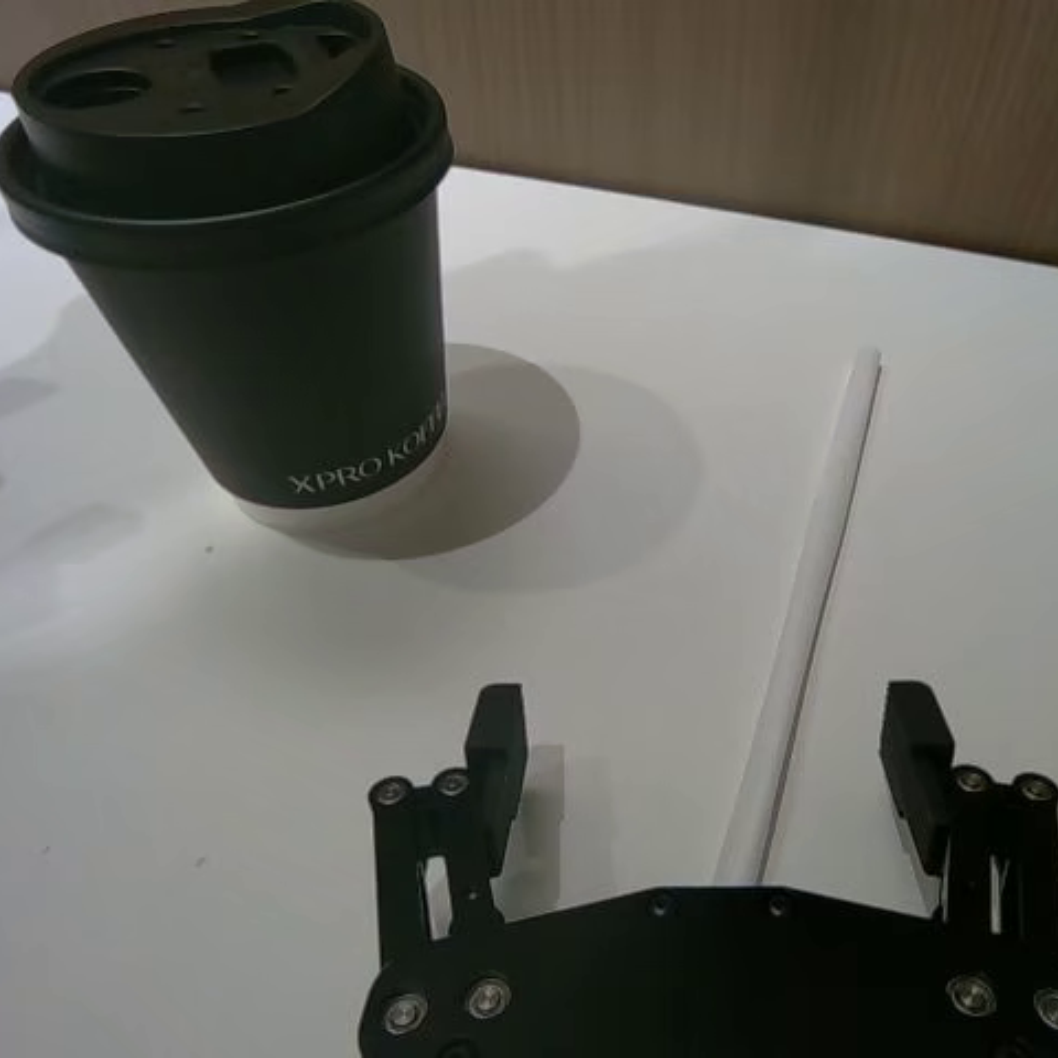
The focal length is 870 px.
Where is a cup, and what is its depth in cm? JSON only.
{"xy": [232, 166], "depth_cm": 15.7}
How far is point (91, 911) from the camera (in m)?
0.169
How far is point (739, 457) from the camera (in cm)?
26.2
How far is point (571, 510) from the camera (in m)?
0.245
